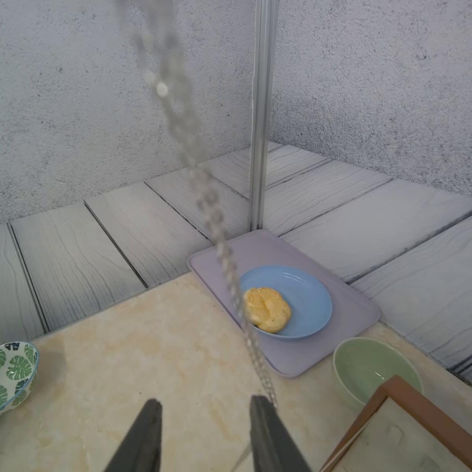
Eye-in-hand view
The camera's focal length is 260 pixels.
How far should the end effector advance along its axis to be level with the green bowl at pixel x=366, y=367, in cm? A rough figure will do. About 24 cm along the axis.
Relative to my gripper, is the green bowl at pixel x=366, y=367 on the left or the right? Right, as far as I can tell.
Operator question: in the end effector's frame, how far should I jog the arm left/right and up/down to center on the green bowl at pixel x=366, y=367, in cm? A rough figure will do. Move 25 cm to the right and 25 cm down.
